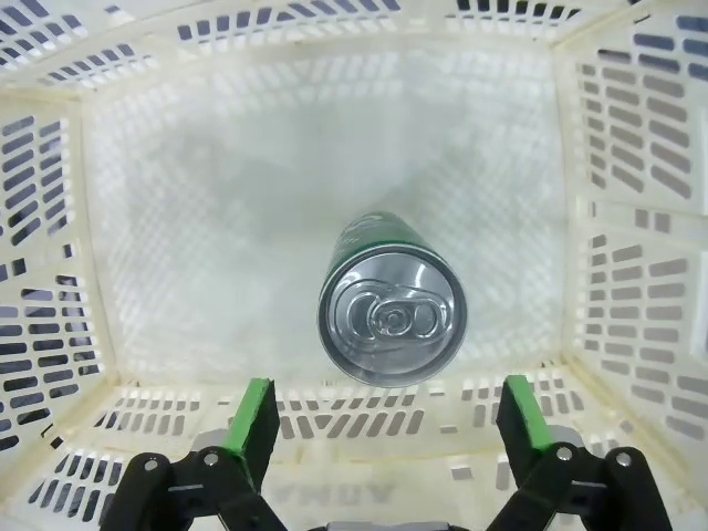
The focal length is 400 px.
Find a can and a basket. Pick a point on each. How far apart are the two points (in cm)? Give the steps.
Can: pixel (392, 312), depth ≈ 13.4 cm
Basket: pixel (195, 148), depth ≈ 24.9 cm
Gap in the image plane ≈ 15.4 cm
Depth gap = 24.9 - 13.4 = 11.5 cm
Distance = √(gap in the image plane² + depth gap²) = √(15.4² + 11.5²) = 19.2 cm
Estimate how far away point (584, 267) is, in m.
0.241
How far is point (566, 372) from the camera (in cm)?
25.6
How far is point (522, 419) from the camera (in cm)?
10.5
